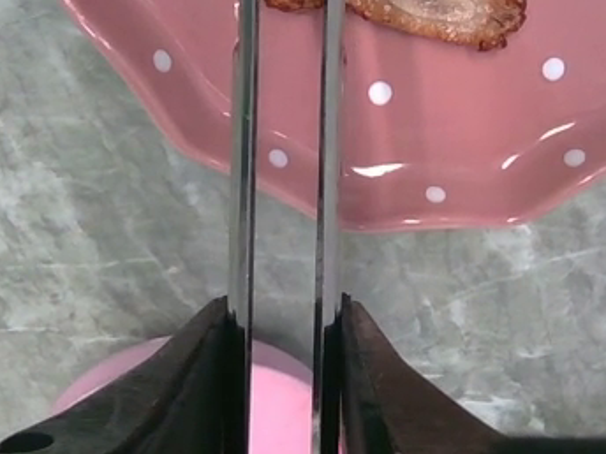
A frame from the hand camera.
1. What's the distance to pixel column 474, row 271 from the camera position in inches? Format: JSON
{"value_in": 9.2}
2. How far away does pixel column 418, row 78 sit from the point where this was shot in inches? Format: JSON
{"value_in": 7.8}
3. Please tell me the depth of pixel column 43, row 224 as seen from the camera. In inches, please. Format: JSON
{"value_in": 8.9}
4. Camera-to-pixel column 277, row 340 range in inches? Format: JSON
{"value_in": 9.6}
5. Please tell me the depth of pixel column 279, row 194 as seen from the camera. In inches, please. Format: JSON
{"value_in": 7.8}
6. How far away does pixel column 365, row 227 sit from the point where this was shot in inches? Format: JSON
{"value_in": 7.9}
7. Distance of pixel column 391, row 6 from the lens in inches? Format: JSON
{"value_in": 7.2}
